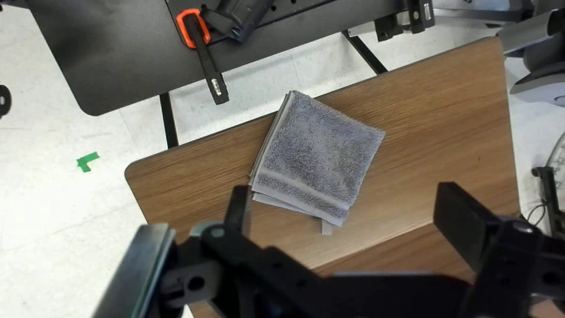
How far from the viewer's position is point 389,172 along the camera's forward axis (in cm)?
61.0

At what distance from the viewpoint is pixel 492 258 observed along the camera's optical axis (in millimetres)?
92

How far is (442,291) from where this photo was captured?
0.089 metres

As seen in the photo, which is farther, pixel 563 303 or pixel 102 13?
pixel 102 13

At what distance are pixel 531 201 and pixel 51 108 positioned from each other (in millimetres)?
1873

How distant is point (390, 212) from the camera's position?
63.5cm

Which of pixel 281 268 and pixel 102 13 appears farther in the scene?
pixel 102 13

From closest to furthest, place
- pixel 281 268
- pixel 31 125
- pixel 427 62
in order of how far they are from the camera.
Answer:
1. pixel 281 268
2. pixel 427 62
3. pixel 31 125

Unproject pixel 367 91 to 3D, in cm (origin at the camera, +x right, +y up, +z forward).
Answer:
(13.9, 11.0, 56.2)

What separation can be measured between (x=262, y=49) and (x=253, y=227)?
0.995ft

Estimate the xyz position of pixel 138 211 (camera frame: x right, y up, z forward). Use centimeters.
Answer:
(-51.5, -18.8, 124.4)

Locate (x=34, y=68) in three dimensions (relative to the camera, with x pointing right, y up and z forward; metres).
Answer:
(-0.765, 0.278, 1.075)

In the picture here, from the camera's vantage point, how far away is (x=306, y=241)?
62.2 centimetres

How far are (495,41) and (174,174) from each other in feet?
1.898

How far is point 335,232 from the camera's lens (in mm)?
627

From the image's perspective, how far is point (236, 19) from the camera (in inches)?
14.89

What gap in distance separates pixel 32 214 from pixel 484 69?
138.4 centimetres

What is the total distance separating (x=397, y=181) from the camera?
0.619 metres

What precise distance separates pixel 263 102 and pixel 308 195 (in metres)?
0.717

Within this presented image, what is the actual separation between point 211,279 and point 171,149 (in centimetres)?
45.4

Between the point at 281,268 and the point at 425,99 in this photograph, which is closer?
the point at 281,268

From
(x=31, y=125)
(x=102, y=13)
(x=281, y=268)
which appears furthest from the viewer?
(x=31, y=125)

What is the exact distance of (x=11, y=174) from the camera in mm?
1143
